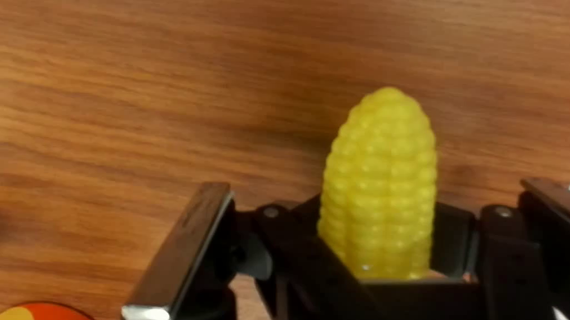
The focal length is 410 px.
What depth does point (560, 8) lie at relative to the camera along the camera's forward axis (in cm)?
13.4

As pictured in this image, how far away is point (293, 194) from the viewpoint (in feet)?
0.53

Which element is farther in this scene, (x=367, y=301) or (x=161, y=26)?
(x=161, y=26)

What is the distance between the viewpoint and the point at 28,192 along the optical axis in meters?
0.16

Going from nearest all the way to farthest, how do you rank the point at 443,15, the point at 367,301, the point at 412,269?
the point at 367,301, the point at 412,269, the point at 443,15

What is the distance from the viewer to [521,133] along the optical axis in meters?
0.15

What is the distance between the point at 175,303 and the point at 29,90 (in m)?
0.11

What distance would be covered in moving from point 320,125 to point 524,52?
7.4 cm

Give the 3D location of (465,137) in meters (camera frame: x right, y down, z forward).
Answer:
(0.067, -0.008, 0.151)

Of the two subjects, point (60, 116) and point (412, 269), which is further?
point (60, 116)

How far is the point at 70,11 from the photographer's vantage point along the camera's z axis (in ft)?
0.45

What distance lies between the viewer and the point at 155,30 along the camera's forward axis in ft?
0.46

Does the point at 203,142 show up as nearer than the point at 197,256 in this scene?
No

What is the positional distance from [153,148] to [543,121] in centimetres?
14.4

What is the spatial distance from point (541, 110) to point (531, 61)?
1.9 centimetres

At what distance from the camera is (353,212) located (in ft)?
0.38

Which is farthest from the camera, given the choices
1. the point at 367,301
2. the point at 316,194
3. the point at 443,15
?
the point at 316,194

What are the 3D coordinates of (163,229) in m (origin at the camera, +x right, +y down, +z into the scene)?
(-0.050, 0.028, 0.168)

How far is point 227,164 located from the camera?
0.16 metres

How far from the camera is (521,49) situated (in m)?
0.14

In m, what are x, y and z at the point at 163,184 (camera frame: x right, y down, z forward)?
(-0.048, 0.009, 0.160)

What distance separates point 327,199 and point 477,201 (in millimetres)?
72

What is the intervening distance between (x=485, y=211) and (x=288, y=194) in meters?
0.07
